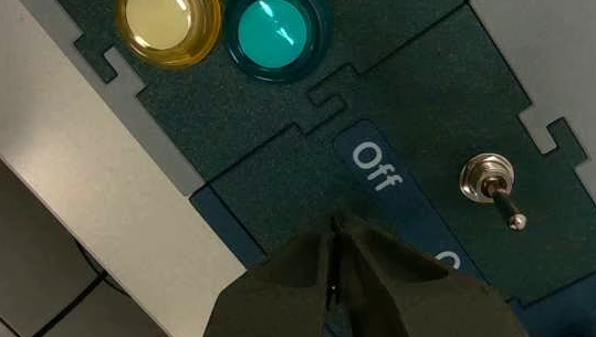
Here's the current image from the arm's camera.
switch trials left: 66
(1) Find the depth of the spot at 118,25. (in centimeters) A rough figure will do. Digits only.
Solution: 14
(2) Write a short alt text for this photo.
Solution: A gripper reaches over a dark green panel with push buttons, a metal toggle switch and a printed label.
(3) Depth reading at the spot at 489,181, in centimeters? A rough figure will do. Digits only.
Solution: 14
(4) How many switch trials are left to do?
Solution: 66 trials
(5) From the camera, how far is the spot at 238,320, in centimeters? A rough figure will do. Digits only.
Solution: 8
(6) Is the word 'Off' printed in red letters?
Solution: No, the letters are white or pale grey.
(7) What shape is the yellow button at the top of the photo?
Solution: Round
